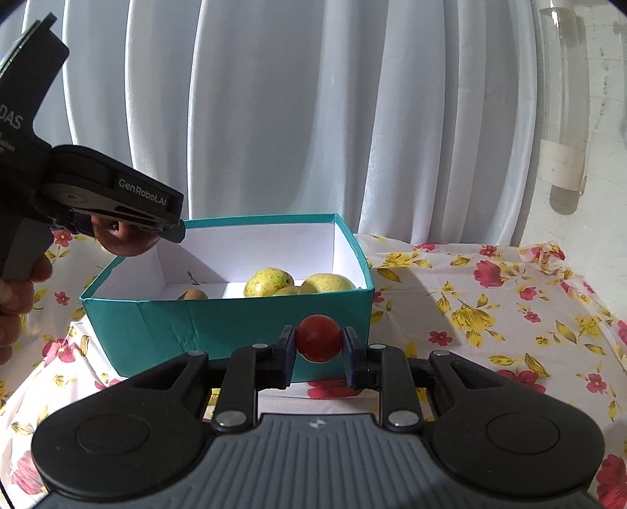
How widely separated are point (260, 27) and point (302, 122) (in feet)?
0.66

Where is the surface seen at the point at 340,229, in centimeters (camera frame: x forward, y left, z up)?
(39.3, -3.1, 4.7)

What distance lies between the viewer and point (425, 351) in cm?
31.9

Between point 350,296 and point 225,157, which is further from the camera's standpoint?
point 225,157

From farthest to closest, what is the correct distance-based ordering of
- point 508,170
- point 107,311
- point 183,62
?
point 508,170, point 183,62, point 107,311

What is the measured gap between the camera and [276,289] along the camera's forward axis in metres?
0.35

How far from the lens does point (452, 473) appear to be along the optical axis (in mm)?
38

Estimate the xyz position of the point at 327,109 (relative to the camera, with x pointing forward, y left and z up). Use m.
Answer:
(0.471, -0.018, 0.276)

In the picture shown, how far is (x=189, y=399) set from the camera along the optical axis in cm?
6.5

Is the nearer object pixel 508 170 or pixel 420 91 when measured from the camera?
pixel 420 91

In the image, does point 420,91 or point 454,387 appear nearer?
point 454,387

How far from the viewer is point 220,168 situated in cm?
49.3

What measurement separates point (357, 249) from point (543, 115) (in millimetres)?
539

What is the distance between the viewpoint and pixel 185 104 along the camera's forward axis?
436mm

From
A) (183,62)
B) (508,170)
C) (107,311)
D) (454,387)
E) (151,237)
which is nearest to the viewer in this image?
(454,387)

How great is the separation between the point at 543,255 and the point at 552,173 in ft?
0.56

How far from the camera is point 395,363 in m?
0.08

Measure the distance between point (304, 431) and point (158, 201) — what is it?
134 millimetres

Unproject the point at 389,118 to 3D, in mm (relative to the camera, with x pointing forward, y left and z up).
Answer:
(473, -130, 263)

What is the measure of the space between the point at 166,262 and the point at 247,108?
29.7 centimetres

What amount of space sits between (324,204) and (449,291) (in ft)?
0.94

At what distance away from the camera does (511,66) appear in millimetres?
419

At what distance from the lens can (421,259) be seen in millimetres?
505
